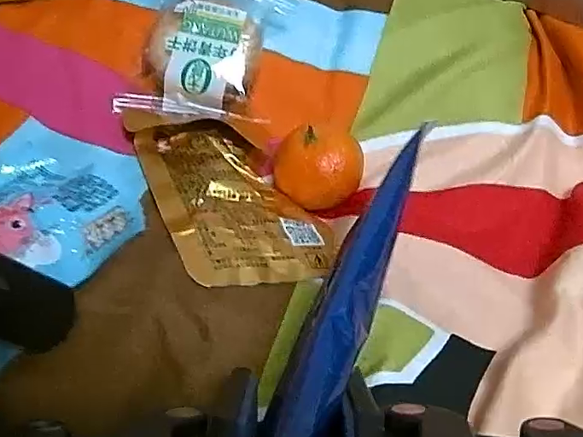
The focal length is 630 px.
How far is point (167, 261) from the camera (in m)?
0.194
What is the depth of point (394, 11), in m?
0.302
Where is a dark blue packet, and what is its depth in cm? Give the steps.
Location: (357, 271)
Edge pixels: (302, 331), (359, 352)
Apparent size = sqrt((359 - 302)**2 + (352 - 331)**2) = 61 px
True size ~ 1.3 cm
Depth = focal length * true size / apparent size = 630 * 1.3 / 61 = 13.4 cm
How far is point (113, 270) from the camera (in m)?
0.185
